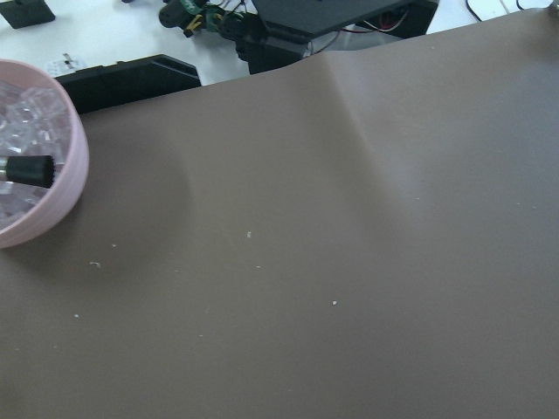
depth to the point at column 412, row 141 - 18.6 in
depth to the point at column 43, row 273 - 16.9 in
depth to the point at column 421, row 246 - 16.9 in
